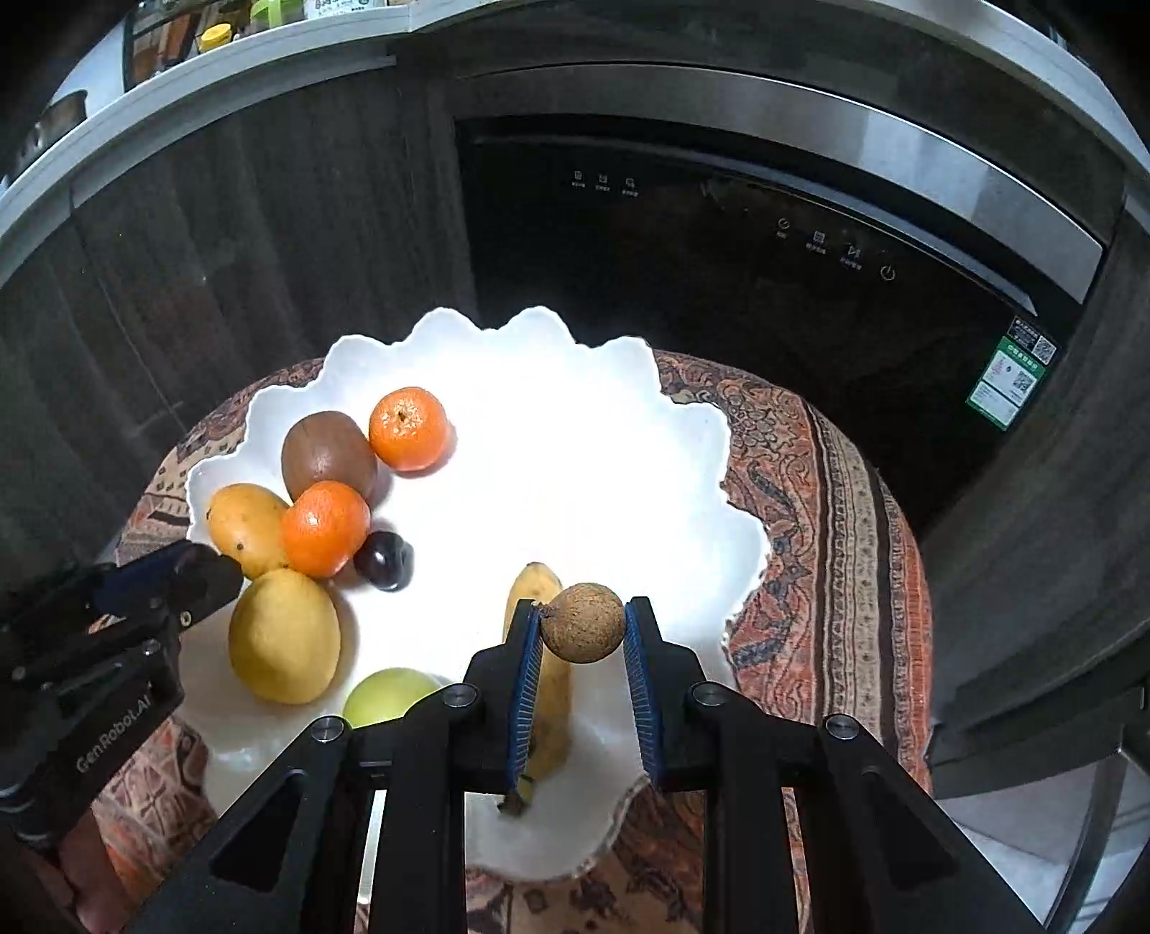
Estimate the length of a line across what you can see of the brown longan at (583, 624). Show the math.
Physical size ≈ 2.1 cm
Edges: (583, 583), (583, 664)
Size in the image = 664 − 583 = 81 px
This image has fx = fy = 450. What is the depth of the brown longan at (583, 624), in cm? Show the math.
Depth = focal length × physical size / size in the image = 450 × 2.1 / 81 = 11.7 cm
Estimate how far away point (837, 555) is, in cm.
21.7
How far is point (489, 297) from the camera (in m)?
0.53
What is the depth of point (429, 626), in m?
0.20
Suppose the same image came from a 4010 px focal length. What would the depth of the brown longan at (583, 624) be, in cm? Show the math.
Depth = focal length × physical size / size in the image = 4010 × 2.1 / 81 = 104.0 cm
